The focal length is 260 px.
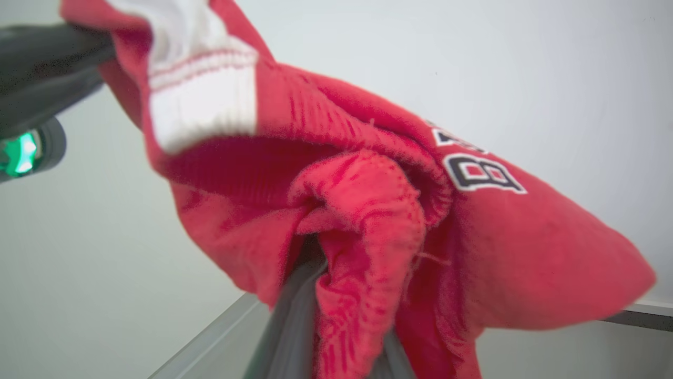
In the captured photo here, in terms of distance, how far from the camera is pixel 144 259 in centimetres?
60.3

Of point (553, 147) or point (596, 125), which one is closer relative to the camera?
point (596, 125)

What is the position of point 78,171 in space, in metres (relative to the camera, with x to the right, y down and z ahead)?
(-0.521, -0.077, 0.497)

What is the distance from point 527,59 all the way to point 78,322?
42.35 inches

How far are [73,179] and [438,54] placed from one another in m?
0.795

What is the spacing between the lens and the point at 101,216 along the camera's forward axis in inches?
21.40

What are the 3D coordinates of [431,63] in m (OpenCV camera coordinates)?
(0.208, -0.316, 0.548)

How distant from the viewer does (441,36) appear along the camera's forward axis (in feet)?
1.684

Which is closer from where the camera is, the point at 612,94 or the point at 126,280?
the point at 612,94

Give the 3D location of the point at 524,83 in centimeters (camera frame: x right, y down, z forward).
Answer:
(36.1, -24.0, 47.1)

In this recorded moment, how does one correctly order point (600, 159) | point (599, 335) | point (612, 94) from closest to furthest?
1. point (612, 94)
2. point (600, 159)
3. point (599, 335)

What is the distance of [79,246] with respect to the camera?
527 millimetres

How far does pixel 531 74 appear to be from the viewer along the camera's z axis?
45.9cm

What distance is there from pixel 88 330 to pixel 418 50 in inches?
38.36

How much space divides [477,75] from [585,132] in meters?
0.225

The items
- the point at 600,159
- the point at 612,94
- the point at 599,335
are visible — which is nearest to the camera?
the point at 612,94

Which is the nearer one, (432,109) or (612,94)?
(612,94)

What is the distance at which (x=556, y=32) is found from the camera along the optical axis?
1.355 feet

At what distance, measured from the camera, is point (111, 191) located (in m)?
0.543

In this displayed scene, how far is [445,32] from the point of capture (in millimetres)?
507

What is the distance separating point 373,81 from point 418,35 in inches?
5.57

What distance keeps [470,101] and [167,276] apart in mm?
813

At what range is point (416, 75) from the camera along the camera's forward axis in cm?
57.5
